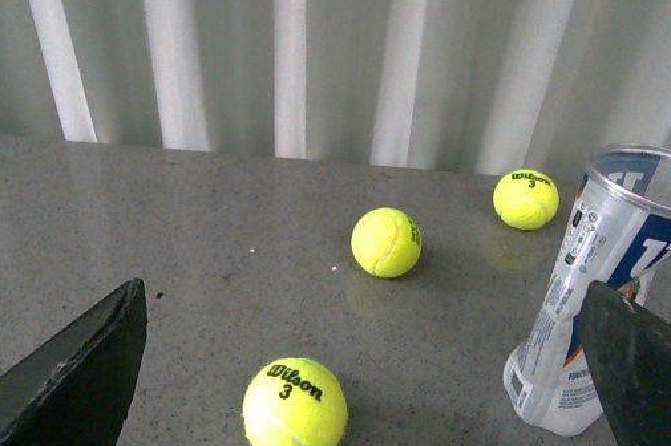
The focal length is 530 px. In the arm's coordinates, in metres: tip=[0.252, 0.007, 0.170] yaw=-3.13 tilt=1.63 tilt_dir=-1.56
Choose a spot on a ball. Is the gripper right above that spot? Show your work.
Ball: pixel (295, 412)
Where the gripper would land: below the image
Offset right in the image: about -0.012 m
Offset up in the image: about 0.149 m
Image right, in the arm's axes = (cos(yaw), sin(yaw)) = (cos(-3.13), sin(-3.13)) = (-1.000, -0.012)
Image up, in the arm's axes = (-sin(yaw), cos(yaw)) = (0.012, -1.000)
Move = offset right * image right + offset up * image up = -0.012 * (-1.000, -0.012) + 0.149 * (0.012, -1.000) = (0.014, -0.149) m
Goal = tip + move = (0.252, 0.007) + (0.014, -0.149) = (0.266, -0.142) m
Distance to move = sqrt(0.014^2 + (-0.149)^2) = 0.150 m
Lined up (within 0.02 m)? 0.150 >= 0.02, so no
